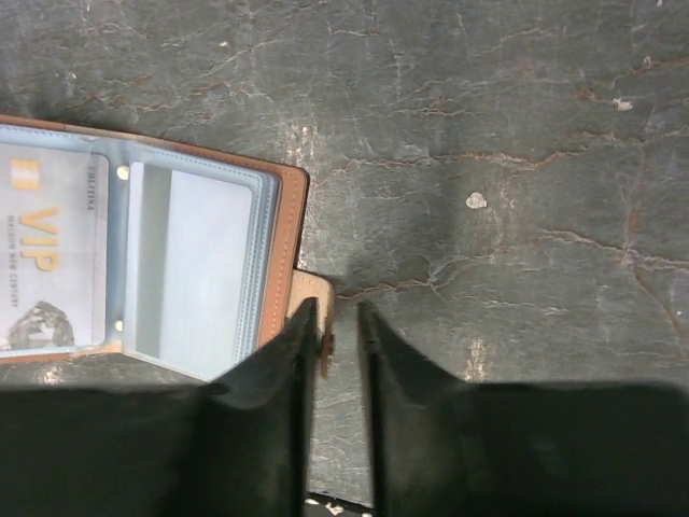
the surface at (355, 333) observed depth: 0.179 metres
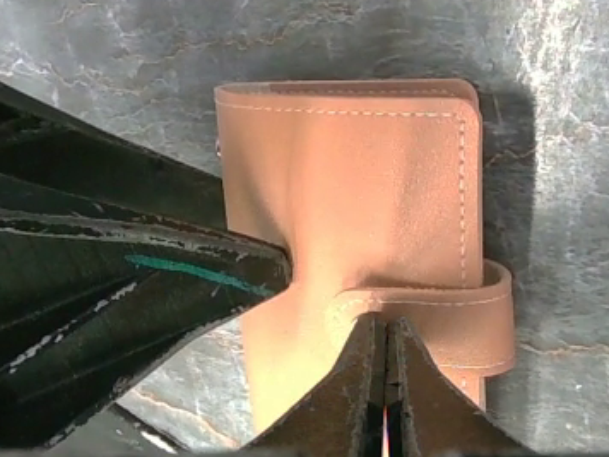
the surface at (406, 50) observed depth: 0.154 metres
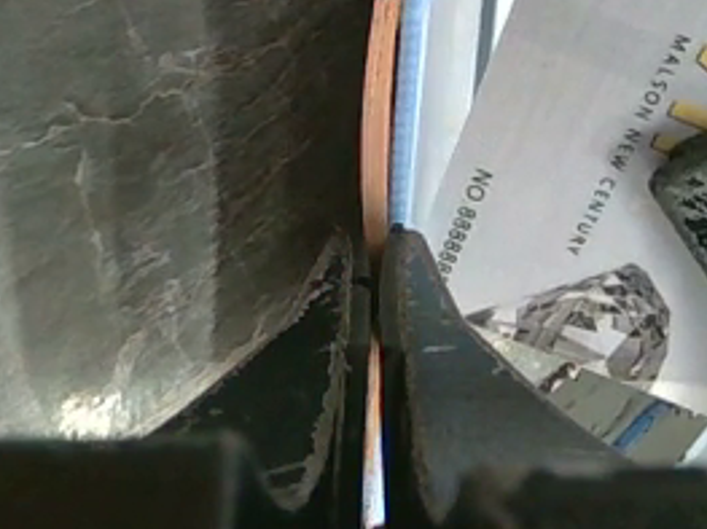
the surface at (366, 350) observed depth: 0.104 metres
